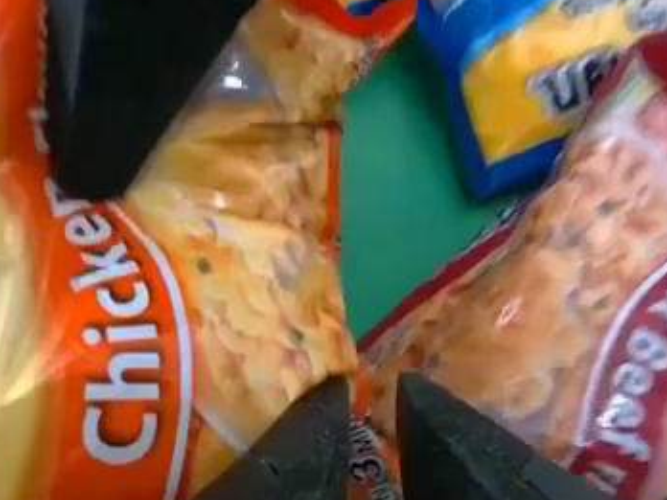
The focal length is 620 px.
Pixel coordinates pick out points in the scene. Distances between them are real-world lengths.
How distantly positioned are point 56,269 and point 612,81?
0.490ft

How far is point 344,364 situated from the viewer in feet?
0.340

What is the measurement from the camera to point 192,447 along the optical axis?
0.273 feet

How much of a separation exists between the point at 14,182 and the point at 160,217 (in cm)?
2.0

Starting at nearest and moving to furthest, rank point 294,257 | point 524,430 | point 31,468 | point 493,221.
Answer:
point 31,468, point 294,257, point 524,430, point 493,221

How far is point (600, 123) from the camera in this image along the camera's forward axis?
15.8cm

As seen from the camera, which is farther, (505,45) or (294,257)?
(505,45)

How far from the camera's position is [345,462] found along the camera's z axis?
8.5cm

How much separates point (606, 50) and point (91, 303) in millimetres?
160

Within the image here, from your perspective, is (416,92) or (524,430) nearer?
(524,430)

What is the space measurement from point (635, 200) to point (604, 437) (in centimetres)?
5.5

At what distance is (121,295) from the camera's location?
0.084m

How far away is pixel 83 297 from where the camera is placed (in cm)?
8.2

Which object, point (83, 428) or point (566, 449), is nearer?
point (83, 428)

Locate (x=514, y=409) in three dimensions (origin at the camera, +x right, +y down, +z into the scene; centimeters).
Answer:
(3.7, 3.2, 12.5)

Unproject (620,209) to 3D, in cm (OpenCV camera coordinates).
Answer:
(6.4, -0.9, 14.2)

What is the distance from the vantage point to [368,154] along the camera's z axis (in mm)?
192

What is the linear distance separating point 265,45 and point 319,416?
6.5cm

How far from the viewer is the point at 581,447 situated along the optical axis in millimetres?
120

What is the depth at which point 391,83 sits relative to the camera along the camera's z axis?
0.207 meters

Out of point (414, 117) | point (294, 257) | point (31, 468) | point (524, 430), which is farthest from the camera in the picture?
point (414, 117)

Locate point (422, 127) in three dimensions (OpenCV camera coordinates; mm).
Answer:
(28, -38, 199)
